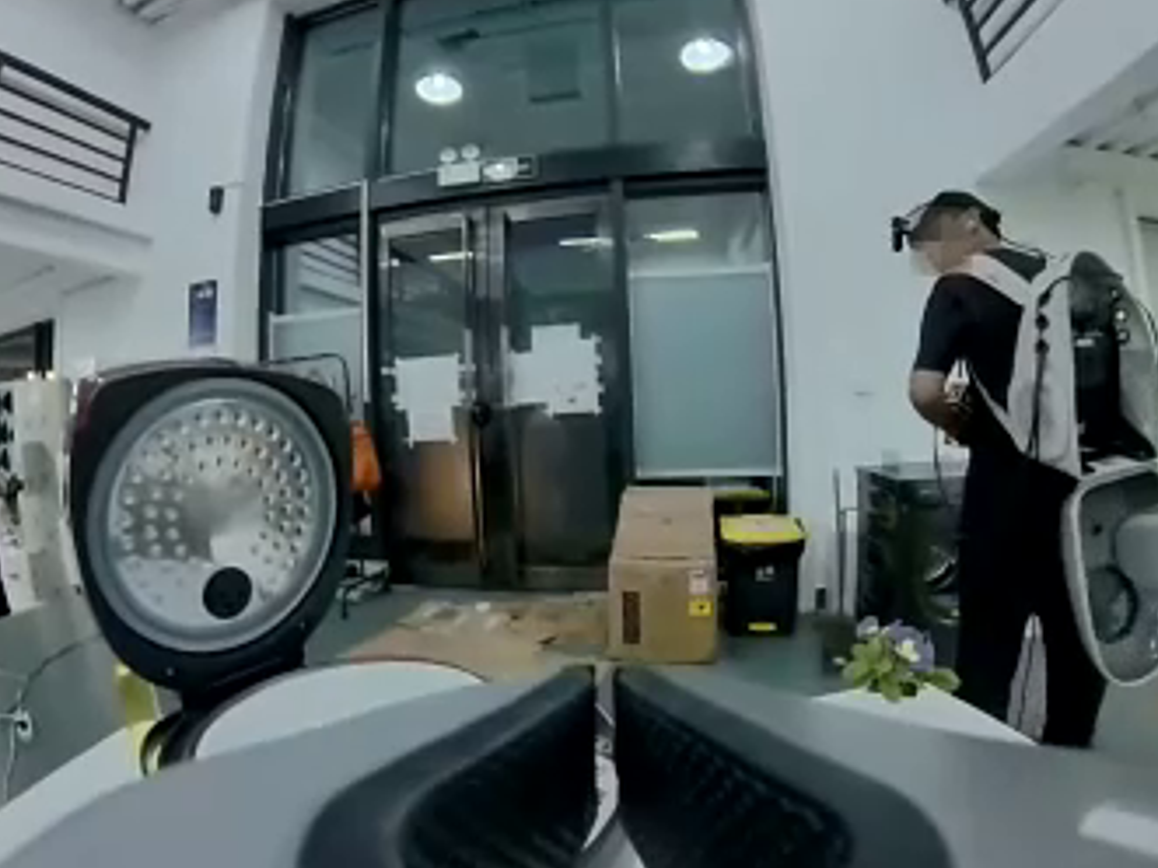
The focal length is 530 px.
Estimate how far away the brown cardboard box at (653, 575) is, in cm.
230.2
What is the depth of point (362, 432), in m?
2.986
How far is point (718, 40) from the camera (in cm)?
306.5
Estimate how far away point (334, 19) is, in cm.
347.1
